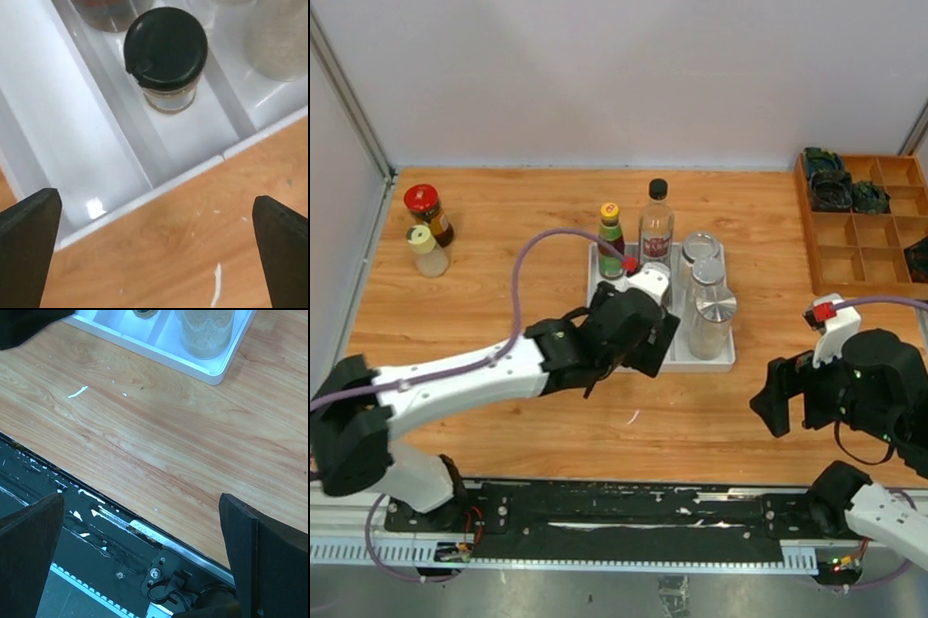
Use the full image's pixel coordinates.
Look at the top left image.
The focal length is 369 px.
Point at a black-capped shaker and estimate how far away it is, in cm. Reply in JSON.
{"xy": [166, 49], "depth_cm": 17.4}
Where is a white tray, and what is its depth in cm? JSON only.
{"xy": [44, 143], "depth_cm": 28.3}
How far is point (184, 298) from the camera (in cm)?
27.9
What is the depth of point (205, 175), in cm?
28.0
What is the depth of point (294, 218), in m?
0.11
